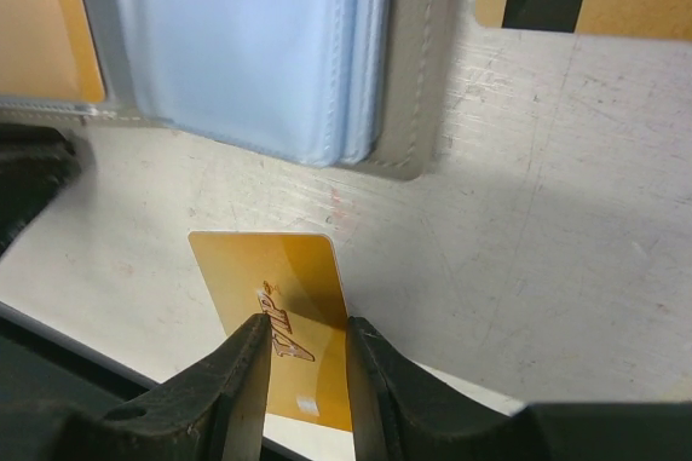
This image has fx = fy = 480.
**Give me the side offset to the gold VIP credit card at (647, 6), measured from the fingertips. Measure in cm. Roughly is fine.**
right by 6

